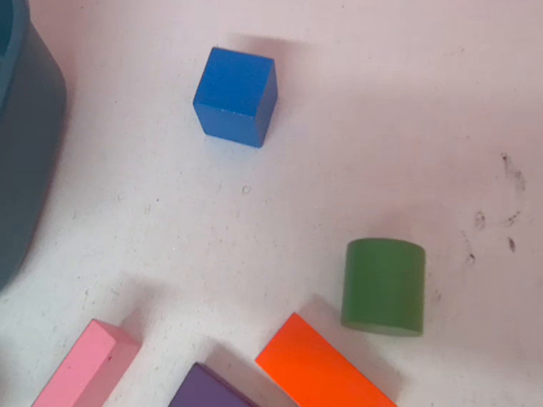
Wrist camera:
**Would denying that the pale pink bar is to the left of the green cylinder located at [385, 263] be a mistake?**
yes

**In pixel coordinates where y counts downward from the top row, which of the green cylinder located at [385, 263] or the pale pink bar has the larger y value?**
the pale pink bar

**If this photo were flipped horizontally, left to right, would the pale pink bar be on the right or left side of the orange block located at [305, 364]?**
right

